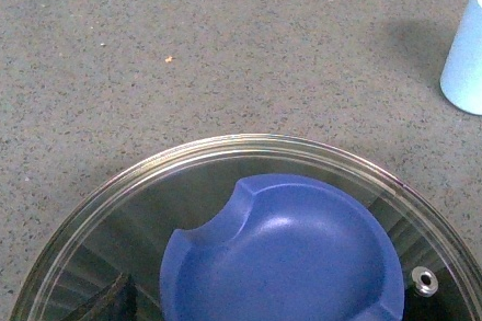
How far is it from the fingertips to the lid knob? Answer in millimetres. Answer: I estimate 8 millimeters.
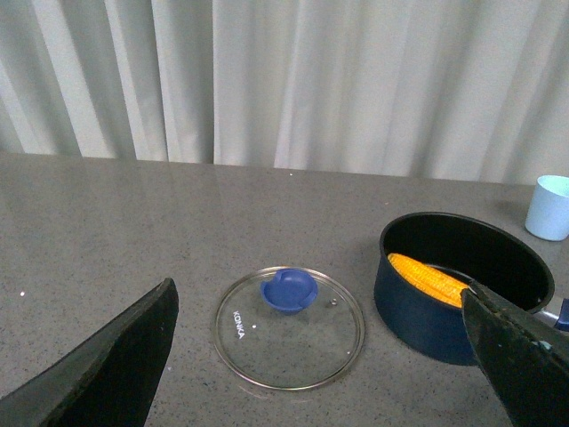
How far is it from the fingertips to the lid at x=289, y=330? Answer in millimetres. Answer: I estimate 306 millimeters.
